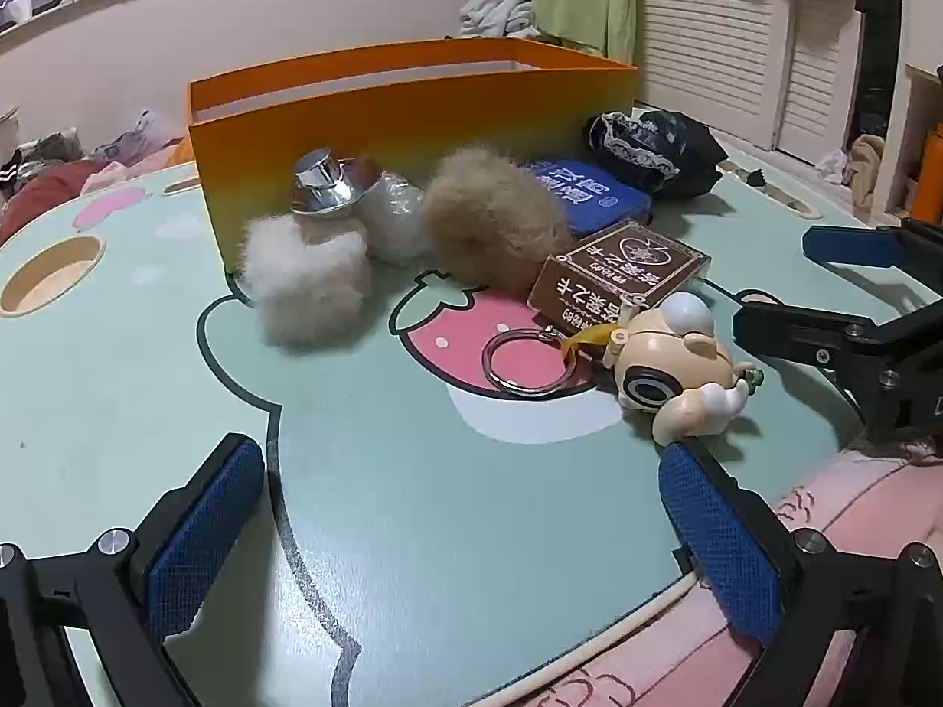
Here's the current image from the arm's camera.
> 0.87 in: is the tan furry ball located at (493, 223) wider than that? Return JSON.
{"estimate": true}
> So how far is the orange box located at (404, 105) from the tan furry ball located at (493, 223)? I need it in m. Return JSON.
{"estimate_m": 0.070}
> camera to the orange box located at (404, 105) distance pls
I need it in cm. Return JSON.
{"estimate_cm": 18.4}
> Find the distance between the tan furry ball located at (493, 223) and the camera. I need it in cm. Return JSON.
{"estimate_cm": 15.9}
